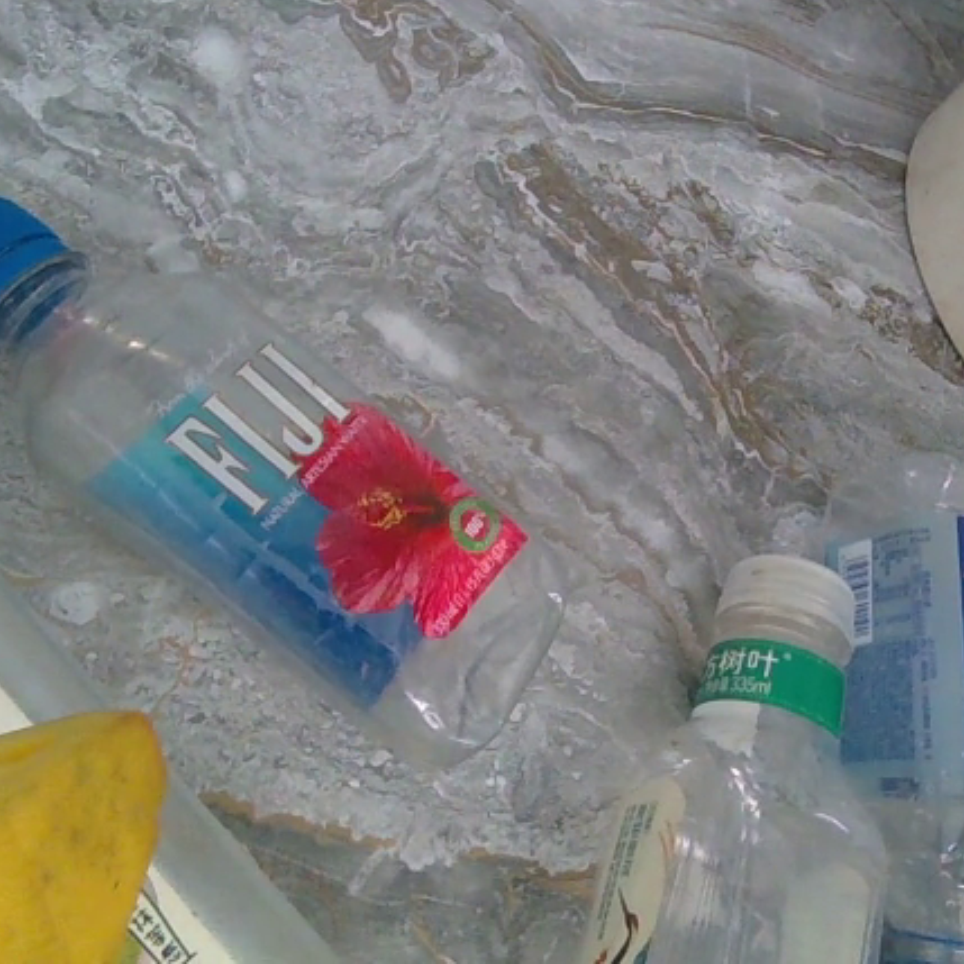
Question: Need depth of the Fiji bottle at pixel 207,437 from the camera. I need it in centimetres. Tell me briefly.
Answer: 18.1 centimetres or so.

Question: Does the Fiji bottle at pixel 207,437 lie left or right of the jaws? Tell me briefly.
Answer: left

